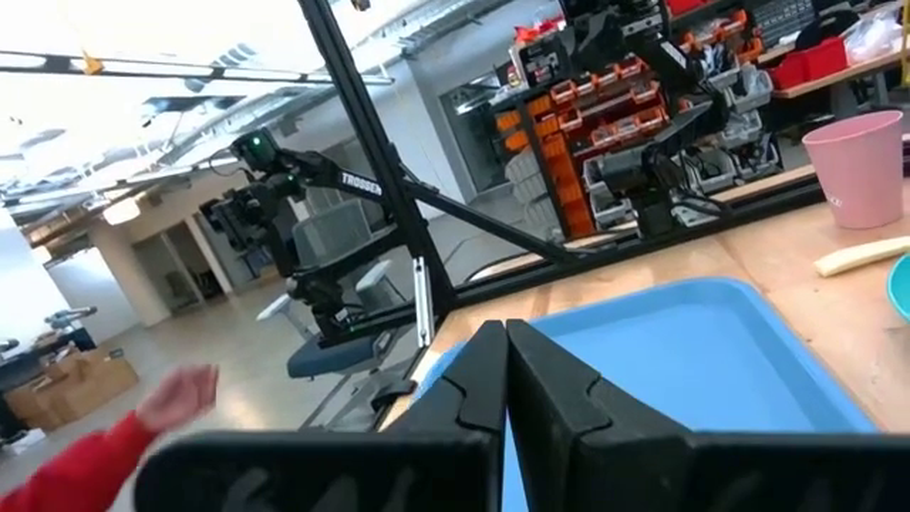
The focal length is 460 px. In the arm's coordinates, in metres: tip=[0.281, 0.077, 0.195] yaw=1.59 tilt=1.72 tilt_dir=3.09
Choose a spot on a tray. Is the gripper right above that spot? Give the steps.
Tray: pixel (668, 349)
Spot straight below the gripper: below the picture
Gap right in the picture ≈ 0.124 m
Gap up in the picture ≈ 0.301 m
Picture right, in the arm's axes = (cos(yaw), sin(yaw)) = (cos(1.59), sin(1.59)) = (-0.019, 1.000)
Picture up, in the arm's axes = (-sin(yaw), cos(yaw)) = (-1.000, -0.019)
Move = gap right * picture right + gap up * picture up = 0.124 * (-0.019, 1.000) + 0.301 * (-1.000, -0.019) = (-0.303, 0.118) m
New position = tip + move = (0.281, 0.077) + (-0.303, 0.118) = (-0.022, 0.195) m
Length of the move = sqrt((-0.303)^2 + 0.118^2) = 0.325 m
Lined up (within 0.02 m)? 0.325 >= 0.02, so no
